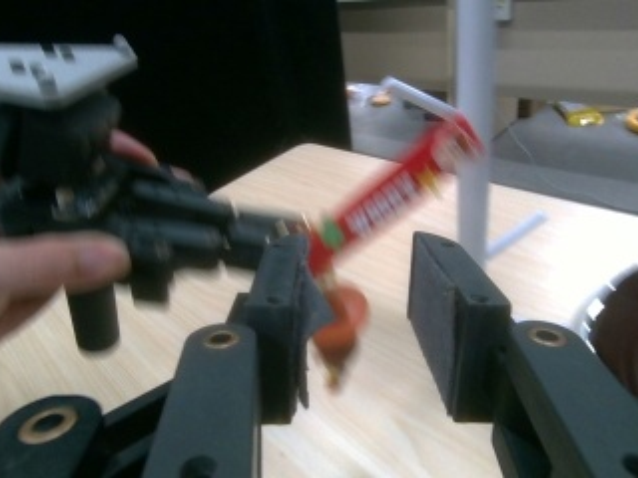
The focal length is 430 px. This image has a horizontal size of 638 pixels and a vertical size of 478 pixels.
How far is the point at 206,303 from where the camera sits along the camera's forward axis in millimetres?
457

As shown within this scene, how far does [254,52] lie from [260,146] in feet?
0.570

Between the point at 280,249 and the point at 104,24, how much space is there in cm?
71.5

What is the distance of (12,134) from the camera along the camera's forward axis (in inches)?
6.74

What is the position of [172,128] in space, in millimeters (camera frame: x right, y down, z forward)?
(-252, -190, 744)

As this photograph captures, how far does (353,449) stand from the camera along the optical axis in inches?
11.77

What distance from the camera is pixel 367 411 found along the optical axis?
1.052ft

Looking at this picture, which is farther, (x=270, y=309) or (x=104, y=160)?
(x=104, y=160)

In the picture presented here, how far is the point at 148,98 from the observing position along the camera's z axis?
0.707 meters

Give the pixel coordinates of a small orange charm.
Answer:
(341, 323)

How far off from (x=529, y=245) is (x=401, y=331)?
6.79 inches

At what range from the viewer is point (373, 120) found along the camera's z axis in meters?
2.377

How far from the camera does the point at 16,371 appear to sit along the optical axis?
16.56 inches

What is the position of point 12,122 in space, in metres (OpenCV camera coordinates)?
(-0.120, -0.046, 0.169)

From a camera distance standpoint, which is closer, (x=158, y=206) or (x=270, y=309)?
(x=270, y=309)

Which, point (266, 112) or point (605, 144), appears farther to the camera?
point (605, 144)

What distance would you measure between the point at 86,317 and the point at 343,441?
18.8 centimetres

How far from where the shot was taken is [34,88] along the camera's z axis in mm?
168
